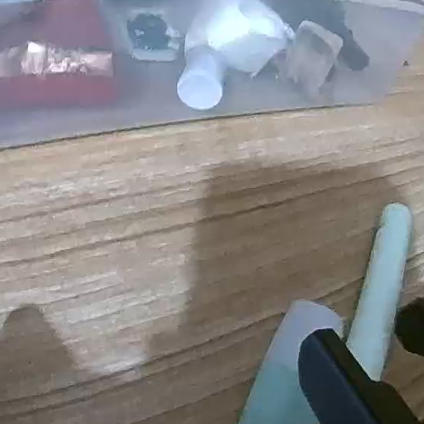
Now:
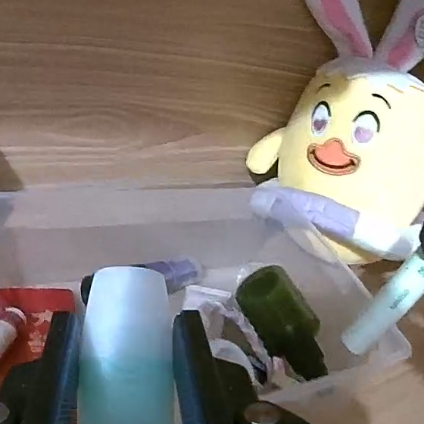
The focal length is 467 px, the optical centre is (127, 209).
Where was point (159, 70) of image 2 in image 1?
out of view
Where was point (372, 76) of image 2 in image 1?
out of view
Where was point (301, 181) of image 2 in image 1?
out of view
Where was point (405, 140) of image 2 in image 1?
out of view
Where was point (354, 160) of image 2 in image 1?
out of view
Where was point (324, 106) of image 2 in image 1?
out of view
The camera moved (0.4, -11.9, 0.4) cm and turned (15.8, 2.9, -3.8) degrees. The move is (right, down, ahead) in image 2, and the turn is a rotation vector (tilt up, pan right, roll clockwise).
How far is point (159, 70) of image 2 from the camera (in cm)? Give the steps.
Match in image 1: out of view, so can't triangulate
Estimated depth ≈ 37.4 cm
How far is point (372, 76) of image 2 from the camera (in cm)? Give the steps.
Match in image 1: out of view, so can't triangulate
Estimated depth ≈ 33.1 cm
